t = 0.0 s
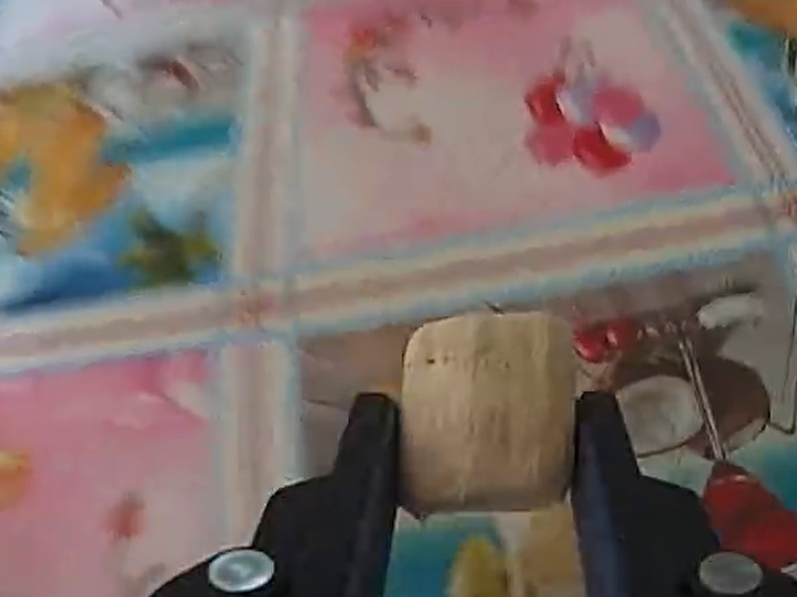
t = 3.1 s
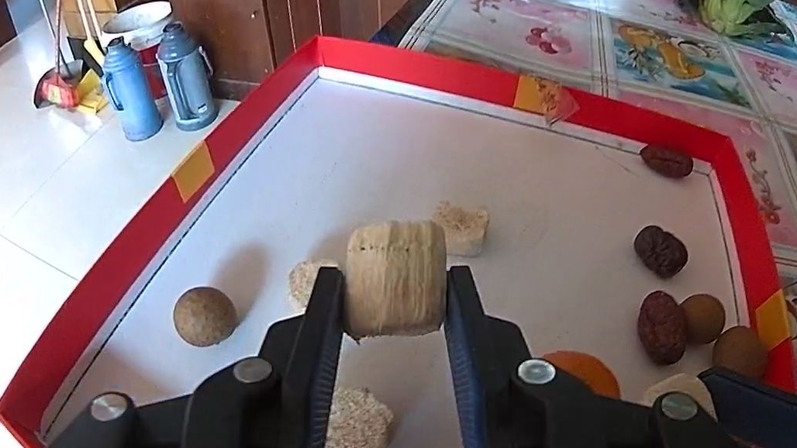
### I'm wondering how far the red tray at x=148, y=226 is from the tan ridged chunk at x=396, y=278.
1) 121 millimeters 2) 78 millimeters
1

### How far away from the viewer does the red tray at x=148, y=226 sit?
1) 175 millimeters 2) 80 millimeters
1

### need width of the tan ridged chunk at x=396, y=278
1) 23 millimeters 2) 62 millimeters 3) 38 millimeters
1

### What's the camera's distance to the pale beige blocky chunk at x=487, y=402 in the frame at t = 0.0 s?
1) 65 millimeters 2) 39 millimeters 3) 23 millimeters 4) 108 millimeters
4

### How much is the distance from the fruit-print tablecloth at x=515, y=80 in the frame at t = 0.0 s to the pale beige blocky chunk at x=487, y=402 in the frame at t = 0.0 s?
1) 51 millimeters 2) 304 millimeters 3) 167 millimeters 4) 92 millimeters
3

